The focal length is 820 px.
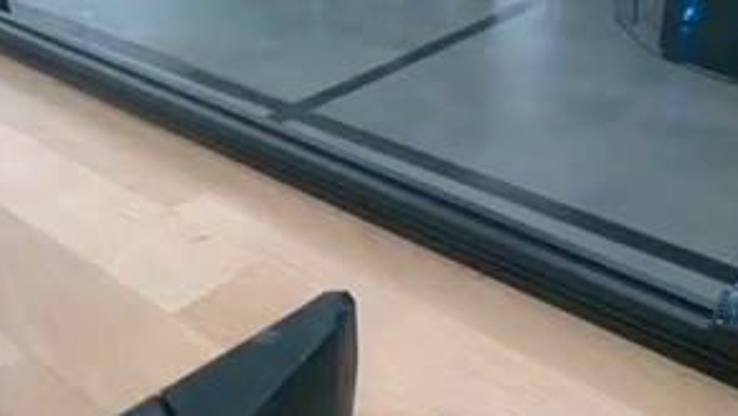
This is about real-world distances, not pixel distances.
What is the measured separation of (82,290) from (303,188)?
11.3 centimetres

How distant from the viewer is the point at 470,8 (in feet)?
10.237

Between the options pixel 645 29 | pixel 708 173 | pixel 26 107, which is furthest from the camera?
pixel 645 29

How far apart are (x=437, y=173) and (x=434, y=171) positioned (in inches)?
0.72

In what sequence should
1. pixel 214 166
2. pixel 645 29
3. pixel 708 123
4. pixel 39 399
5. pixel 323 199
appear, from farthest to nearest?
pixel 645 29, pixel 708 123, pixel 214 166, pixel 323 199, pixel 39 399

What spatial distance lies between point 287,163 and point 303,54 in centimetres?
240.0

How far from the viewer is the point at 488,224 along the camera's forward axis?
36.3cm

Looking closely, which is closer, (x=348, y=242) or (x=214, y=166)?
(x=348, y=242)

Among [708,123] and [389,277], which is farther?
[708,123]

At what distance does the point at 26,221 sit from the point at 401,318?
0.190 metres

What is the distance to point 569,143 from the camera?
2216mm

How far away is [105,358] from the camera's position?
31.5 centimetres

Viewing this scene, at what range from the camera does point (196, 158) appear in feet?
1.471

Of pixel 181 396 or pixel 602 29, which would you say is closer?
pixel 181 396

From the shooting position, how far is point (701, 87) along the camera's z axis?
8.228 ft

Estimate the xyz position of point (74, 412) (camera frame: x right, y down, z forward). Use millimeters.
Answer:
(-99, 70, 293)

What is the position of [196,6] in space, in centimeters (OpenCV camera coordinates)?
(-63.8, -76.5, 320.7)

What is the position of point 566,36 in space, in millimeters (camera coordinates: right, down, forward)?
(712, -615, 2858)

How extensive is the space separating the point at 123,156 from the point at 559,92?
2177 mm

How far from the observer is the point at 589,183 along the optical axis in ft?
6.672

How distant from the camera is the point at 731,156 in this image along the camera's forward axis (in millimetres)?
2140

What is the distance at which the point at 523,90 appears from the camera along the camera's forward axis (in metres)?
2.500

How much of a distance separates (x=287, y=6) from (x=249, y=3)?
15.2 centimetres
